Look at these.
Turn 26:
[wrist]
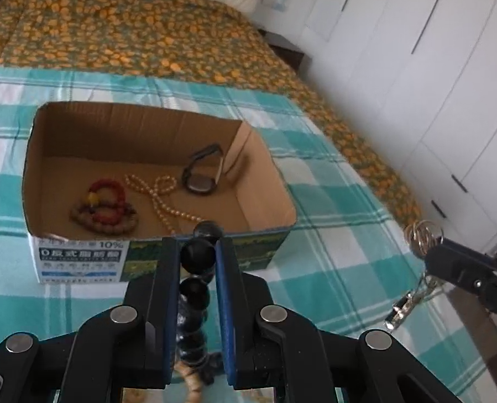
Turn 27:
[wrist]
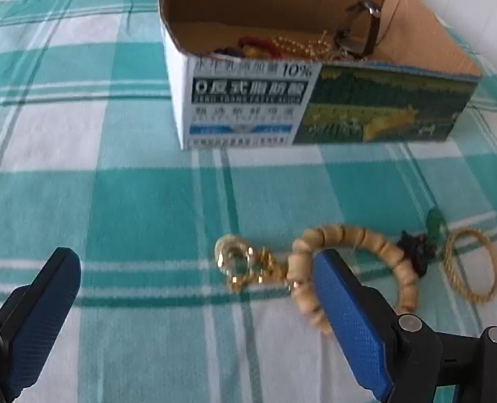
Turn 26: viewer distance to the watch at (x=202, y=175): 487 millimetres
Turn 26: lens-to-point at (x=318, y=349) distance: 72 millimetres
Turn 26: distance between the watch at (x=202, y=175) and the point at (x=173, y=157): 52 millimetres
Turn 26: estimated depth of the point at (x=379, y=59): 2180 millimetres
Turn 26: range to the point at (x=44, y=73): 547 millimetres
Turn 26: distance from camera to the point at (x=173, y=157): 489 millimetres
